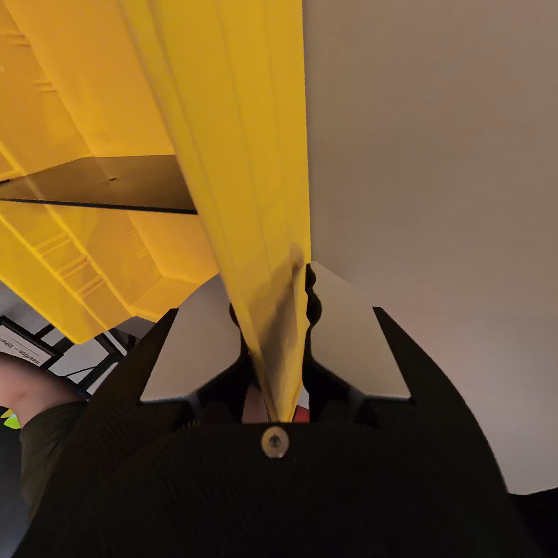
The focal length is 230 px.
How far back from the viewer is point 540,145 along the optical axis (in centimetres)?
9.2

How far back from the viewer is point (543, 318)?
134 millimetres

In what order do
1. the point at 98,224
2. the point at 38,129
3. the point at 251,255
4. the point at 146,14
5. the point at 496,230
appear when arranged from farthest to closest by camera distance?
the point at 98,224, the point at 38,129, the point at 496,230, the point at 251,255, the point at 146,14

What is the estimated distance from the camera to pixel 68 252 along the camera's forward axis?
188mm

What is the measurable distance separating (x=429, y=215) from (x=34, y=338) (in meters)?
1.289

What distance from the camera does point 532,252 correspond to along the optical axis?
0.379ft

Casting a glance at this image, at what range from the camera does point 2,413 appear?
51.91 inches

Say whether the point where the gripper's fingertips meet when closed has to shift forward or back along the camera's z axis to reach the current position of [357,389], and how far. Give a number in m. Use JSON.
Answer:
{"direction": "back", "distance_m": 0.080}

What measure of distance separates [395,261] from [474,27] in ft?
0.332

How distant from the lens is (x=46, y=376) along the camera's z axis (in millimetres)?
632

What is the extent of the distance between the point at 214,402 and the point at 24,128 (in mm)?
216

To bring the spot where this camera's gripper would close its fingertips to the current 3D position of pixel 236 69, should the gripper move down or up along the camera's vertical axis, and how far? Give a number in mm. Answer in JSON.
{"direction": "up", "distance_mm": 45}

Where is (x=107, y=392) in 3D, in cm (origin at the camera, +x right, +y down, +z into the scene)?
(-4.7, 3.1, 6.4)

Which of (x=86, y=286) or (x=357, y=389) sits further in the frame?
(x=86, y=286)

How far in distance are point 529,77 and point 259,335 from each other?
13.4 cm

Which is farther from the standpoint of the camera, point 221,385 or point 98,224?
point 98,224

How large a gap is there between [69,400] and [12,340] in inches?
20.66

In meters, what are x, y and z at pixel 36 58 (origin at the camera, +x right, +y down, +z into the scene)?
(-0.153, -0.139, 0.147)

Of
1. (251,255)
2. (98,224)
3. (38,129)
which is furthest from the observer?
(98,224)

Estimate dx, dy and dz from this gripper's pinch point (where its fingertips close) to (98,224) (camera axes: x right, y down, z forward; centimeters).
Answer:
(-15.0, -3.9, 5.1)

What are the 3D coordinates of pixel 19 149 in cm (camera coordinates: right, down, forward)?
(-16.9, -8.4, 15.2)

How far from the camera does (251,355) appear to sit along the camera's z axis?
9.6 centimetres

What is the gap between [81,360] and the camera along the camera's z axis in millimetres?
1896

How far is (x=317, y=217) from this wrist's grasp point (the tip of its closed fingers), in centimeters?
4.2

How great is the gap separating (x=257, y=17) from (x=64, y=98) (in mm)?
180

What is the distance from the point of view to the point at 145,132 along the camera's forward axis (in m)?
0.153

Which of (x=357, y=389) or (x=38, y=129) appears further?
(x=38, y=129)
